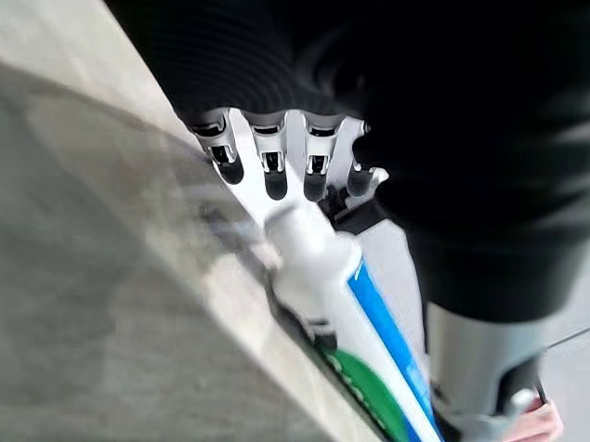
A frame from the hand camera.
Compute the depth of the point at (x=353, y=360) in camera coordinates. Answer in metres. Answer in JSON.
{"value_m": 0.176}
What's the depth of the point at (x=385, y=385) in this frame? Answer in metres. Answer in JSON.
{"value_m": 0.180}
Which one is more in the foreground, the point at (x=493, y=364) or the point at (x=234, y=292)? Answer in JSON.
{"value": "point at (x=493, y=364)"}
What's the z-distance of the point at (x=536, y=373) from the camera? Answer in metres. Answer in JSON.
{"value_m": 0.072}
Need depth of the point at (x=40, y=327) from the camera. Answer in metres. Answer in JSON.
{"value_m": 0.123}
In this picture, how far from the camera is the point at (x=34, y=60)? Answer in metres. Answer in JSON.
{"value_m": 0.099}
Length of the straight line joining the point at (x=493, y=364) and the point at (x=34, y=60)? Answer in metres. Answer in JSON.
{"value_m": 0.164}
